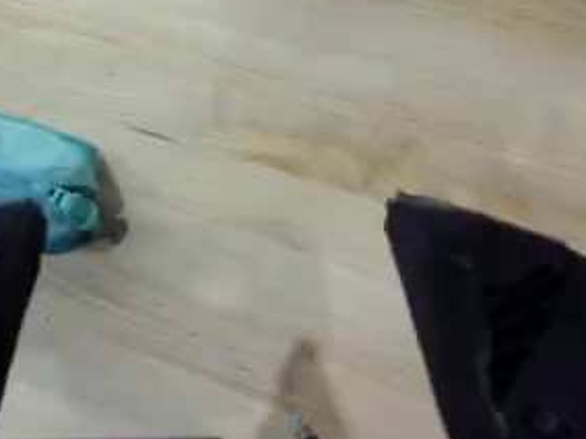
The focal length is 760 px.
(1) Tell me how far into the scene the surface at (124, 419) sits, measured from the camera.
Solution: I'd estimate 0.45 m.
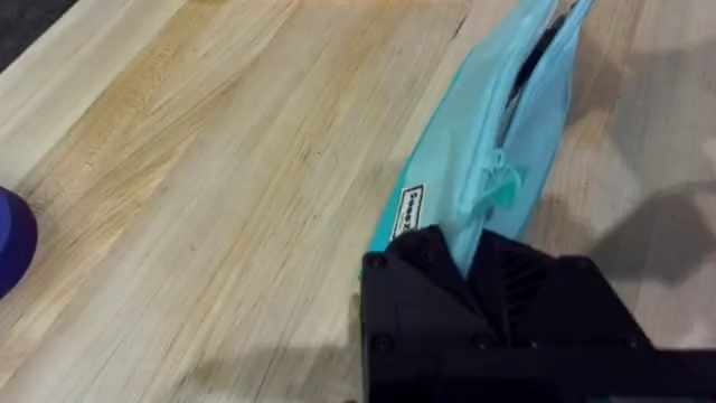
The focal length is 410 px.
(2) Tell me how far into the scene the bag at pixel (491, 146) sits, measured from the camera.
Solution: I'd estimate 0.19 m.
